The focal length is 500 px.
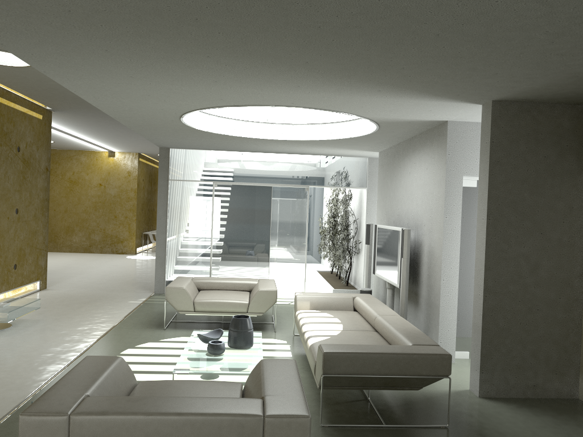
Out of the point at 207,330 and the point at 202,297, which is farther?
the point at 202,297

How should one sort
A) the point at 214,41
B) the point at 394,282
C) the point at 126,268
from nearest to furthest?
the point at 214,41, the point at 394,282, the point at 126,268

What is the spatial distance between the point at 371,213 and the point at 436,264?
387cm

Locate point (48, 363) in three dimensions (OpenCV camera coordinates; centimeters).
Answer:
(-244, 146, 508)

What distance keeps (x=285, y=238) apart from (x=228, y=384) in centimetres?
602

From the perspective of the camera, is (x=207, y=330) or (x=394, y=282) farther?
(x=394, y=282)

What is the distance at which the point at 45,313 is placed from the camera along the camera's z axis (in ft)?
24.0

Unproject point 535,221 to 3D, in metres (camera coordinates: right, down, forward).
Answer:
(2.23, 0.03, 4.61)

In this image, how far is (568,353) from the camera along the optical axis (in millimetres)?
4652

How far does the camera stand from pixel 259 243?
9415 millimetres

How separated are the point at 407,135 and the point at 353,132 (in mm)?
744

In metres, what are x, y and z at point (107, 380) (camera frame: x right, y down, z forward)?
(-1.14, 1.00, 3.12)

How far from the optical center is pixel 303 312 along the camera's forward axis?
604 centimetres

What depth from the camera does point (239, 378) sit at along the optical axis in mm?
4875

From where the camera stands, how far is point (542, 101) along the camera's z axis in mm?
4525

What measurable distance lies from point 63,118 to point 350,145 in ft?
19.5

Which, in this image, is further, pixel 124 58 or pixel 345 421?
pixel 345 421

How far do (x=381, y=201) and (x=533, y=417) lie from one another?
472cm

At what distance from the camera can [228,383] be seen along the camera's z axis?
3518mm

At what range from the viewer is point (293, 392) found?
2947 mm

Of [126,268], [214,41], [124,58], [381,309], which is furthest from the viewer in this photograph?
[126,268]

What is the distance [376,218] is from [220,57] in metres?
5.64

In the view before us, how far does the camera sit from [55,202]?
16102 mm
